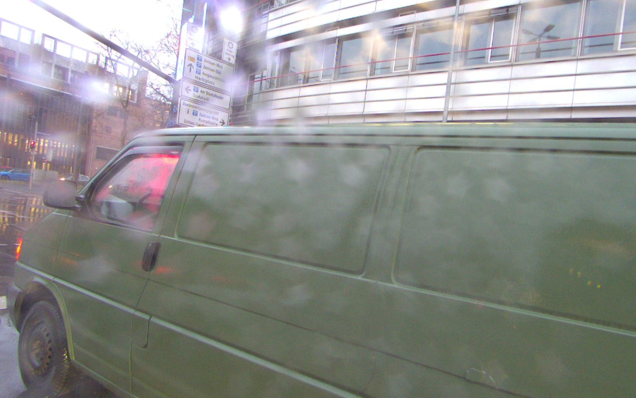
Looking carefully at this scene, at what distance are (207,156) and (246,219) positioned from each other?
0.54m

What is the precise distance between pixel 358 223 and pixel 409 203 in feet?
0.87

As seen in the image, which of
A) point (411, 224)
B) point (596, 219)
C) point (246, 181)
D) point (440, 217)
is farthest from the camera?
point (246, 181)

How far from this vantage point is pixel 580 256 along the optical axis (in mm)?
1156

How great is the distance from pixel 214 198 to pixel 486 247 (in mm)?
1348

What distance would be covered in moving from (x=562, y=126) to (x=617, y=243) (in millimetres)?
430

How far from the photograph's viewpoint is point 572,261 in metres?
1.17

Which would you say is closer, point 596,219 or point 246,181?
point 596,219

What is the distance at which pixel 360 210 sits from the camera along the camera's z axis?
1416mm

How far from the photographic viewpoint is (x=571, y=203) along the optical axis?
1.13 meters

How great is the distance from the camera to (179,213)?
2136 mm

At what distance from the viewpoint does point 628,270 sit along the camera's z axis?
981 millimetres

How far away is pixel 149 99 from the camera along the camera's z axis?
15455 mm

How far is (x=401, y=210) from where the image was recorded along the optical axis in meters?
1.38

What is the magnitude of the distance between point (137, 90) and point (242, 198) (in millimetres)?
15267

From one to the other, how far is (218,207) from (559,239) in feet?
4.90

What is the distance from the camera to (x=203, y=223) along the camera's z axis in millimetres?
2036

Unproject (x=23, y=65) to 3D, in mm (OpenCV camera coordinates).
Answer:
(-42296, -18388, 59924)

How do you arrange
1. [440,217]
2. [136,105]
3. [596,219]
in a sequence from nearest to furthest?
[596,219]
[440,217]
[136,105]

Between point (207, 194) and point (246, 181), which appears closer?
point (246, 181)

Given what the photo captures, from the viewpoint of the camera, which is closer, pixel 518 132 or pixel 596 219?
pixel 596 219

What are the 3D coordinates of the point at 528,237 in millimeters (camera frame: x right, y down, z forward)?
(702, 122, 1278)

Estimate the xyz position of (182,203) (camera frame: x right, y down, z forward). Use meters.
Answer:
(-0.71, 0.02, 2.10)
